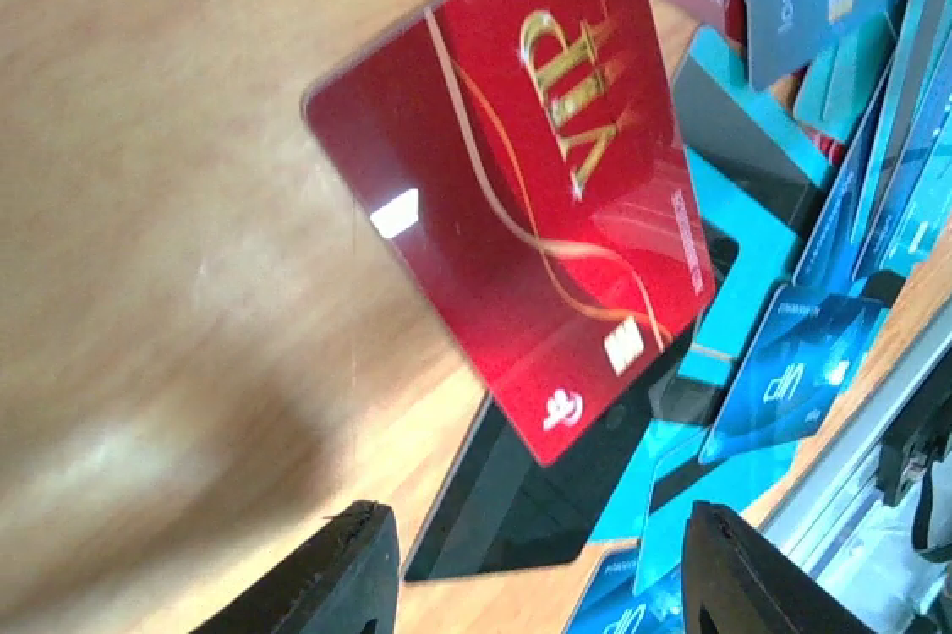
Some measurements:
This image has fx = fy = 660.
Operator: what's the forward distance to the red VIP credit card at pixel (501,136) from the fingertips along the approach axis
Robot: 2.3 cm
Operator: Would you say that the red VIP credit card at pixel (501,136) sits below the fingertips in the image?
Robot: nope
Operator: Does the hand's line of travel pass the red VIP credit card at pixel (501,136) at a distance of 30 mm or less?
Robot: nope
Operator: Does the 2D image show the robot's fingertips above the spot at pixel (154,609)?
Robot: yep
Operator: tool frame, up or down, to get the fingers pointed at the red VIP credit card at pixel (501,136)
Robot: up
